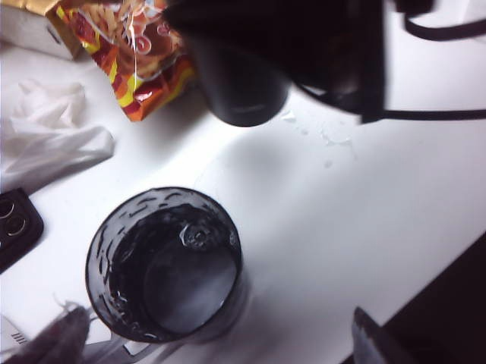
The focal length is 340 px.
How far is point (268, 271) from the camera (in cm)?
25.9
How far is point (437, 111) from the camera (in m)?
0.314
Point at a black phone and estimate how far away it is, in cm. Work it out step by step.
Location: (20, 221)
Endpoints: (21, 189), (21, 256)
Apparent span = 256 - 189 = 67 px
True span: about 5.6 cm
Distance from the camera = focal length * true span / apparent span = 340 * 5.6 / 67 = 28.4 cm
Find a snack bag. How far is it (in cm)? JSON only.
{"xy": [127, 37], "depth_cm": 27.4}
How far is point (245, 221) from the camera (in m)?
0.276
